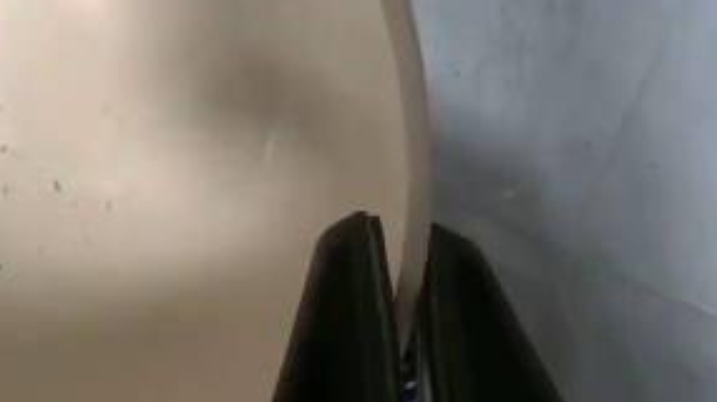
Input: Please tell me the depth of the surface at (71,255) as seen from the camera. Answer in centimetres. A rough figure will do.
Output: The range from the camera to the surface at (71,255) is 17 cm.
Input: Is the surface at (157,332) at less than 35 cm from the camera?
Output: Yes
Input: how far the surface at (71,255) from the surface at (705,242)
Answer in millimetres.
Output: The distance of the surface at (71,255) from the surface at (705,242) is about 521 mm.
